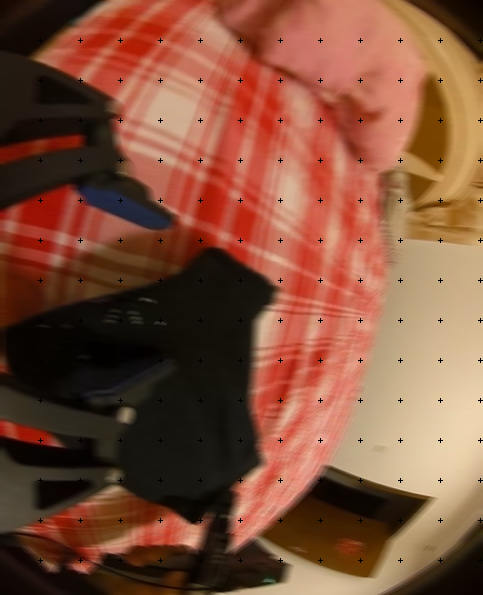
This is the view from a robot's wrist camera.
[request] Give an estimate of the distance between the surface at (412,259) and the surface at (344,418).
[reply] 152.7 centimetres.
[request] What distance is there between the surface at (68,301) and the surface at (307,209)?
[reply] 28.7 centimetres.
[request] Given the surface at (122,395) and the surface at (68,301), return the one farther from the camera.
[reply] The surface at (68,301).
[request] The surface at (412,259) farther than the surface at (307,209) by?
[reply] 130.2 centimetres.
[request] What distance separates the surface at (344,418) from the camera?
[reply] 108.4 centimetres.
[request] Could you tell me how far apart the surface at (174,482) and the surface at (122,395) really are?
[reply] 14.6 centimetres.
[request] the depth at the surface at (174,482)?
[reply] 14.1 centimetres.
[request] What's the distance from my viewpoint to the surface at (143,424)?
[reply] 12.2 centimetres.
